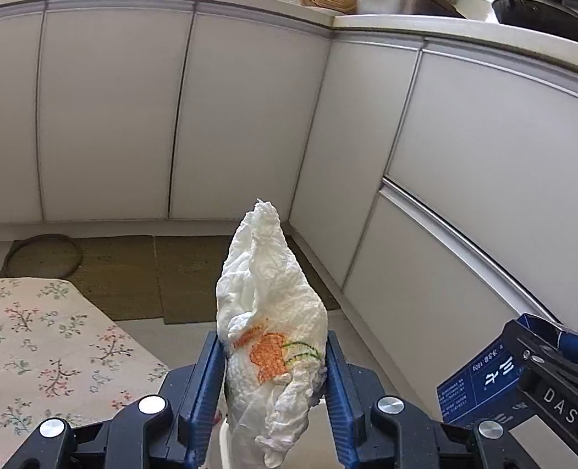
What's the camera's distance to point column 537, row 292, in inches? Roughly 15.2 inches.
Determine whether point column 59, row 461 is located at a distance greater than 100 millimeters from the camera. No.
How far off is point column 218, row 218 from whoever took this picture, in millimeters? Roughly 1058 millimeters.
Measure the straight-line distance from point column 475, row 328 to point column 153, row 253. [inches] Roughly 34.0 inches.
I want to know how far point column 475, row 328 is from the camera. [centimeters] Roughly 48.5 centimeters.
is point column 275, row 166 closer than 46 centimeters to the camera No.
